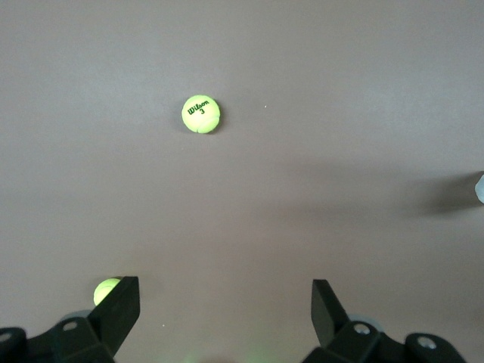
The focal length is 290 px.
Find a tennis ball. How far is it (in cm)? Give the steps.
Position in the image: (200, 113)
Endpoints: (181, 114), (219, 114)
Size in the image = 219 - 181 = 38 px
Actual size ≈ 6.7 cm
Depth = focal length * actual size / size in the image = 290 * 6.7 / 38 = 51.1 cm
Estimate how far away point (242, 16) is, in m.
0.539
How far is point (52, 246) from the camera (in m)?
0.624
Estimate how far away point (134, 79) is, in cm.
56.0
